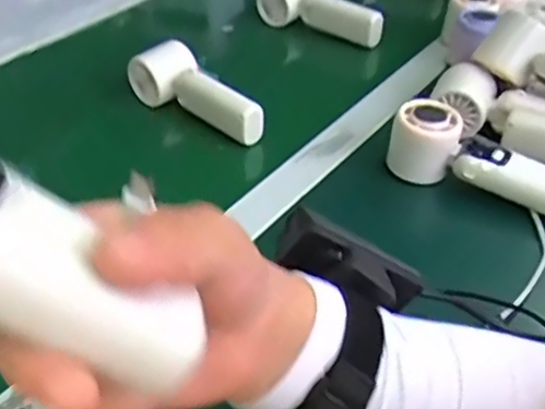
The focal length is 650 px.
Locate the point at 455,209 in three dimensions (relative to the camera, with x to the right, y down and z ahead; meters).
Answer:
(0.158, 0.005, 0.567)

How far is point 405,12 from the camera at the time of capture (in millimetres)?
1033

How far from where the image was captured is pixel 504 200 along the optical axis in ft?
1.791

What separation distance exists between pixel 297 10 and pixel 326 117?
150 mm

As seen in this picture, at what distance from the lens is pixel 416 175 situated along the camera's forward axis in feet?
1.911

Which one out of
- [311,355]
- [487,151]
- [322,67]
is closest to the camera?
[311,355]

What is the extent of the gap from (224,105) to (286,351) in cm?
40.6

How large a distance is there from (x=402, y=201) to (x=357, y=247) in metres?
0.299

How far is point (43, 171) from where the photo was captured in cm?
82.3

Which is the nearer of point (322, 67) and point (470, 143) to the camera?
point (470, 143)

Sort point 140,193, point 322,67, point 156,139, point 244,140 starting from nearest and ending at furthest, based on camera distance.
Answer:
point 140,193 → point 244,140 → point 156,139 → point 322,67

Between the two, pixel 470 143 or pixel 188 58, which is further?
pixel 188 58

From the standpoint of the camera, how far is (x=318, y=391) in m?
0.263

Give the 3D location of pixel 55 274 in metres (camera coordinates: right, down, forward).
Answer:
(-0.055, 0.018, 0.162)

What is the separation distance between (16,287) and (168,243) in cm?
4.0

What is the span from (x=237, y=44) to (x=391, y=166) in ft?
1.499

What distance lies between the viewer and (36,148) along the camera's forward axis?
2.675 ft

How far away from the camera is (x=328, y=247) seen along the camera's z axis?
0.299 meters

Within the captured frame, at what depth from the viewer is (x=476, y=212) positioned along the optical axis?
557 mm

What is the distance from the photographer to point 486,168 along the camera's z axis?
0.539 m

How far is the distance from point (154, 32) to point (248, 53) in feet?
1.040

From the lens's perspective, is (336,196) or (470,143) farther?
(336,196)

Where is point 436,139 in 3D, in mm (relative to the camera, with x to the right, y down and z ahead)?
(138, -55, 555)
